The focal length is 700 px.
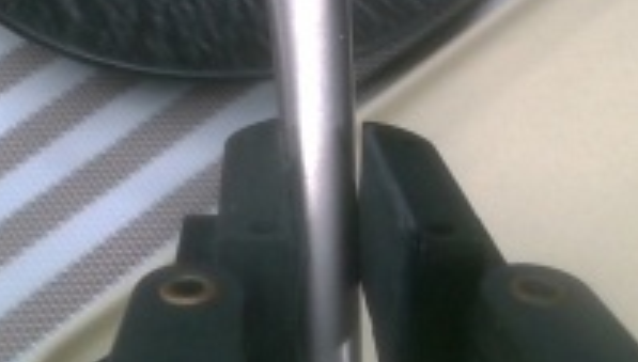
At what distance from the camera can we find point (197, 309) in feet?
0.224

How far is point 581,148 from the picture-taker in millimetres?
211

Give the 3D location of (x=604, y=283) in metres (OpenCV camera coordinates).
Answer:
(0.077, 0.027, 0.198)

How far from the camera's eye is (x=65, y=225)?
0.185 m

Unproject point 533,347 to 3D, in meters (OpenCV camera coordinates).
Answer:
(0.019, 0.015, 0.066)

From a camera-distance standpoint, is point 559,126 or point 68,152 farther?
point 559,126

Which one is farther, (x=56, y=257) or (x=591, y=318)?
(x=56, y=257)

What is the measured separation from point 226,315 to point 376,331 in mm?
24

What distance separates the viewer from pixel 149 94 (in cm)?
20.2

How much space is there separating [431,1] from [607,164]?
70 mm

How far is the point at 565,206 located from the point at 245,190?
0.143 m

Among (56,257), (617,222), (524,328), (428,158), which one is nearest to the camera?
(524,328)

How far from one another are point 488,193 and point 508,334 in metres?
0.137

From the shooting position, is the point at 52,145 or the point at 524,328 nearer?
the point at 524,328

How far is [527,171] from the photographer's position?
20.6 cm

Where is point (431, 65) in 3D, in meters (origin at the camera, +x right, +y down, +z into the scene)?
(0.032, -0.033, 0.201)

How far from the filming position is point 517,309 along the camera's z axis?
2.82 inches

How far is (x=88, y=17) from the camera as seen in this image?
18.8 cm

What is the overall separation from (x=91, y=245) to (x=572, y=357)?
14.6 centimetres

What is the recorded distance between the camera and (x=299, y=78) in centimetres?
9.2

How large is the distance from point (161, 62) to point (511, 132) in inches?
4.07

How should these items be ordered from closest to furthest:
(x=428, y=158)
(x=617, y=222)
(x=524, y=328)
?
1. (x=524, y=328)
2. (x=428, y=158)
3. (x=617, y=222)

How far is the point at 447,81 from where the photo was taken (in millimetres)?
210
